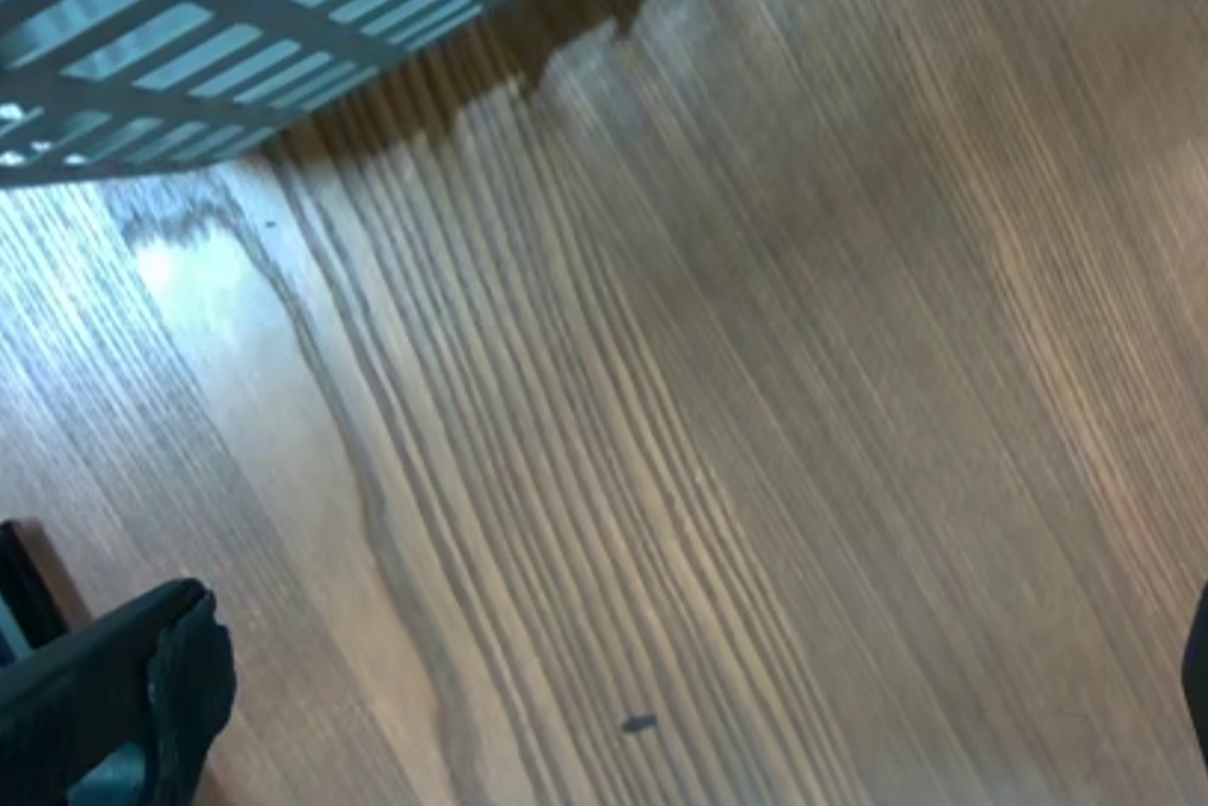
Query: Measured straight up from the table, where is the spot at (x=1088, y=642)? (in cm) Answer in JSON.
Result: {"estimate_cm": 0.0}
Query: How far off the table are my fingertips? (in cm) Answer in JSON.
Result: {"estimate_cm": 24.9}
